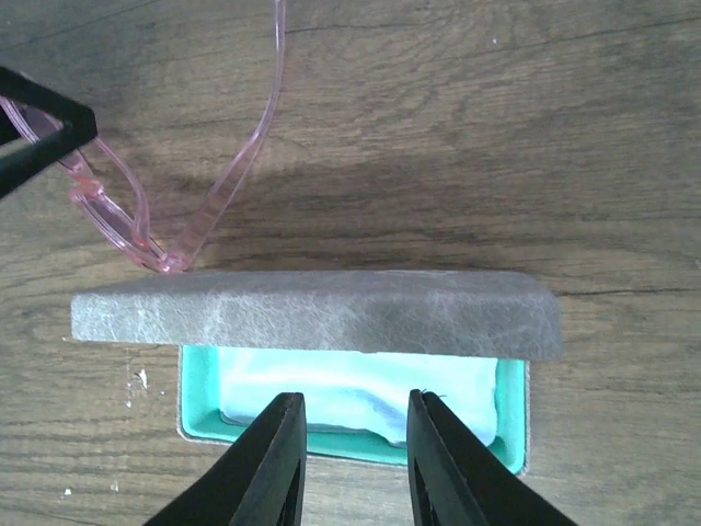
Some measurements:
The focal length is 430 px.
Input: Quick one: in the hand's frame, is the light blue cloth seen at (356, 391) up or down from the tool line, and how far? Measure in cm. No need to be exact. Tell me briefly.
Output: Move the gripper 7 cm down.
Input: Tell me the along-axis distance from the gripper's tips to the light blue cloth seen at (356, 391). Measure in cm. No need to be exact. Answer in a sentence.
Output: The fingertips would draw even with the light blue cloth after a forward move of 9 cm.
